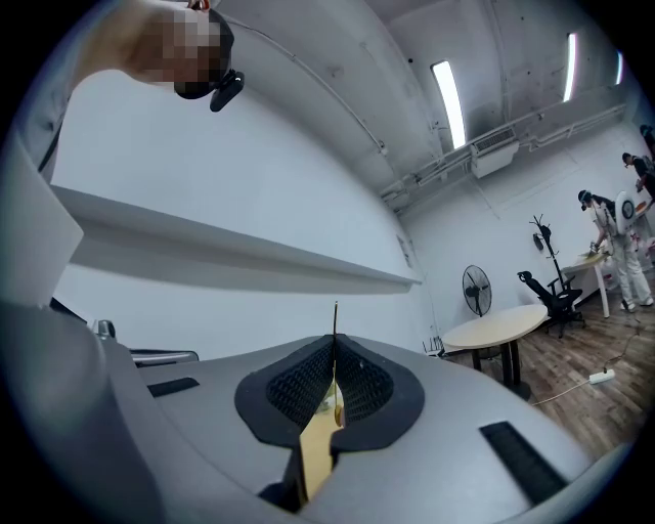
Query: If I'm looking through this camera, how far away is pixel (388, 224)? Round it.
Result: Pixel (388, 224) sits about 213 centimetres away.
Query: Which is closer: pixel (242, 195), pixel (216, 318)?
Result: Pixel (216, 318) is nearer the lens.
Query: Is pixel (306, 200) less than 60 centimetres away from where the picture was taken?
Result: no
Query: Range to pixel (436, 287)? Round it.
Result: The depth is 247 centimetres.
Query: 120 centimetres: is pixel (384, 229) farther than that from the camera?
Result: yes
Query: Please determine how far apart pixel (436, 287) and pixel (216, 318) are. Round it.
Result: About 310 centimetres apart.
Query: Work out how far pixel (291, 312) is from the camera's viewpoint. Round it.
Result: It's roughly 67 centimetres from the lens.
